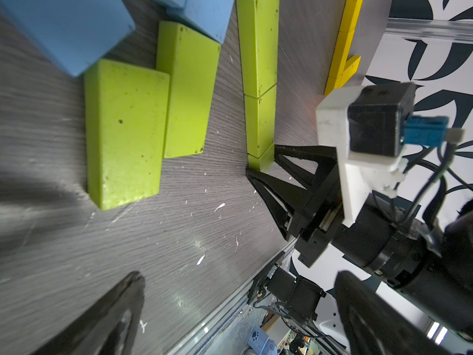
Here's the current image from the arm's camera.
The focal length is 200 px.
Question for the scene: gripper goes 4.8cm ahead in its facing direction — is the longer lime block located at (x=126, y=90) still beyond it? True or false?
false
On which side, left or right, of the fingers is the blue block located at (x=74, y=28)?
It's left for the blue block located at (x=74, y=28).
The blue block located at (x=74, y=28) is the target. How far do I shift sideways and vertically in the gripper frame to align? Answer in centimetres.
Aligning the claw with the blue block located at (x=74, y=28) in the end effector's frame takes 5.1cm to the left and 9.7cm up.
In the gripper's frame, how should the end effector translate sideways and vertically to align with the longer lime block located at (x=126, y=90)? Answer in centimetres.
Aligning the claw with the longer lime block located at (x=126, y=90) in the gripper's own frame takes 4.5cm to the left and 7.8cm up.
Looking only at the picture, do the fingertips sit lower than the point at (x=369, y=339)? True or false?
False.
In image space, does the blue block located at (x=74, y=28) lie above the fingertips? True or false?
True.
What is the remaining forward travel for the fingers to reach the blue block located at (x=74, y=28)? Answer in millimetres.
13mm ahead.
